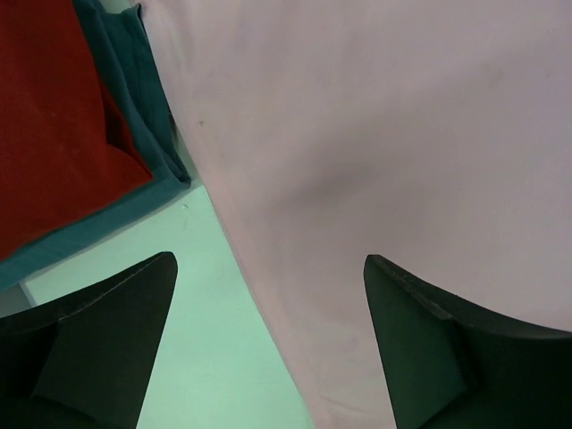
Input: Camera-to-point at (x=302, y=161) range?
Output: 27.6 centimetres
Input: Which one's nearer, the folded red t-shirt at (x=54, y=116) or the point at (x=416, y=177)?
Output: the folded red t-shirt at (x=54, y=116)
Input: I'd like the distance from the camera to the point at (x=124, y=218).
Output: 27.4 centimetres
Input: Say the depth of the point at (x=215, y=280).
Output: 31.1 centimetres
